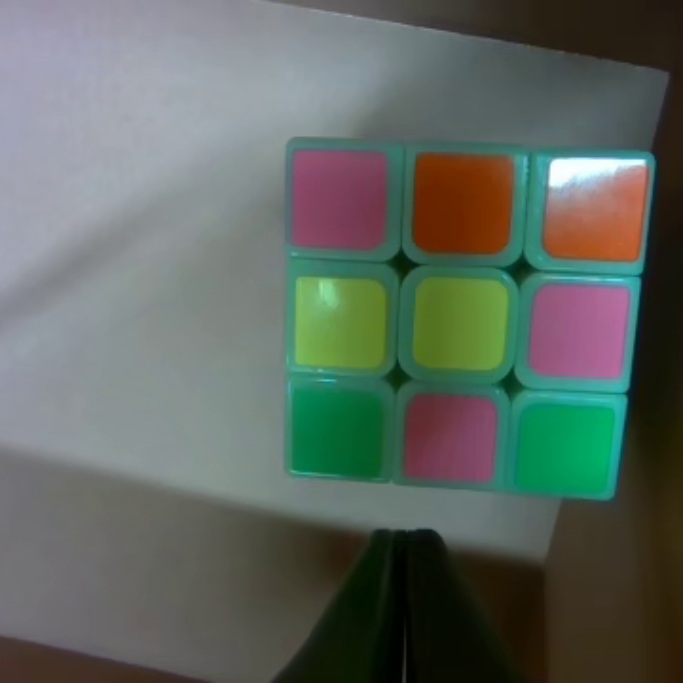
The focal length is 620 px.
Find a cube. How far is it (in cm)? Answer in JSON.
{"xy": [575, 306], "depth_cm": 9.3}
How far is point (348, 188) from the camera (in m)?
0.092
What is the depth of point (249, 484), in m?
0.166
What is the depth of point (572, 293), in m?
0.093
